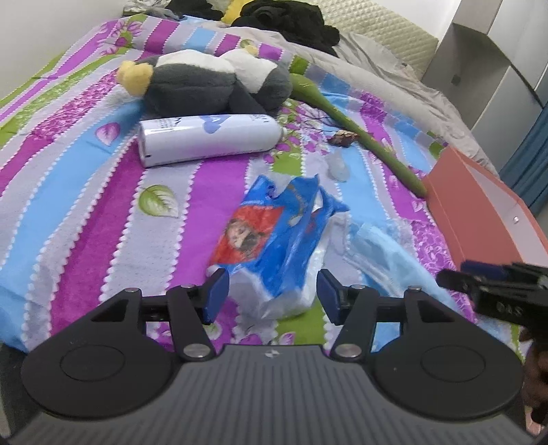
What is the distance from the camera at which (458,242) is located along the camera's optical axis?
334 mm

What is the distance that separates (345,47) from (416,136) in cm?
59.4

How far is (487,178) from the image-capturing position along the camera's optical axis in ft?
1.44

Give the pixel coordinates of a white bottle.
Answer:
(209, 139)

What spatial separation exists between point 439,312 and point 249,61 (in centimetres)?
44.2

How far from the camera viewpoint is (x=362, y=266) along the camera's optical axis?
0.28 m

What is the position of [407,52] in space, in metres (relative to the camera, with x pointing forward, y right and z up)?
(1.504, 1.047, 1.271)

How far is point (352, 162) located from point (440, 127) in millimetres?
539

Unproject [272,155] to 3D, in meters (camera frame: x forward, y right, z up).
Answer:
(0.395, -0.002, 0.093)

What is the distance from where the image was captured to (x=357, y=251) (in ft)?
0.96

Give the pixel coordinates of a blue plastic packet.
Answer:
(274, 236)

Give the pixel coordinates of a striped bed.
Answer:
[86, 212]

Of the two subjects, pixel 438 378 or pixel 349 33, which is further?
pixel 349 33

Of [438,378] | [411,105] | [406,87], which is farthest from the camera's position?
[406,87]

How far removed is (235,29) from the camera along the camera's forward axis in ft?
2.06

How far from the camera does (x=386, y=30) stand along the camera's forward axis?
1.42 metres

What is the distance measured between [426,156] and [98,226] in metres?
0.74

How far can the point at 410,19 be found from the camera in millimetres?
1358

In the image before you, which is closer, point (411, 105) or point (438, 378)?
point (438, 378)

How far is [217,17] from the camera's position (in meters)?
1.28
